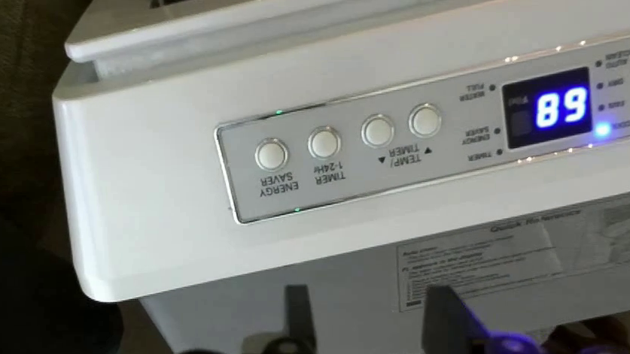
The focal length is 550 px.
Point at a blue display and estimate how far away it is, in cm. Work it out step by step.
Pixel: (549, 98)
Edges: (506, 117), (590, 99)
Size in the image = √((590 − 506)² + (117 − 99)²) = 86 px
Actual size ≈ 3.9 cm
Depth = focal length × actual size ÷ size in the image = 550 × 3.9 ÷ 86 = 24.9 cm
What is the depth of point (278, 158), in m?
0.261
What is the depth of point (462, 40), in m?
0.247
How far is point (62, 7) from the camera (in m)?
0.394
